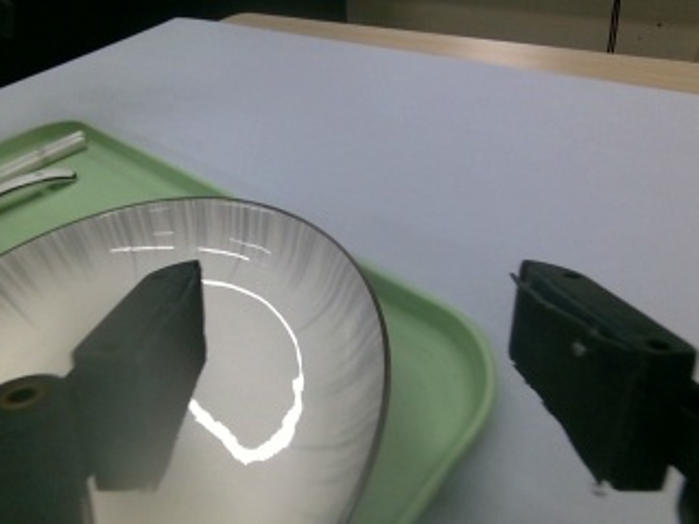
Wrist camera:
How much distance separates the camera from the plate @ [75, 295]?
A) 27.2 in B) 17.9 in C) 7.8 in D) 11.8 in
C)

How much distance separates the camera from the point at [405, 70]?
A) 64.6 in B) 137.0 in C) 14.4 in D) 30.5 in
C)

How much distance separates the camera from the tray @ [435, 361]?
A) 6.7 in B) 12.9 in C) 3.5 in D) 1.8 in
A)

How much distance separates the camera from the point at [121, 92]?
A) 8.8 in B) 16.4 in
B)

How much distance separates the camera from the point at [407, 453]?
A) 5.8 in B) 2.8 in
A)

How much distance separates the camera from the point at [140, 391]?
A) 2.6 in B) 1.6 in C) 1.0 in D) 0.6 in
A)

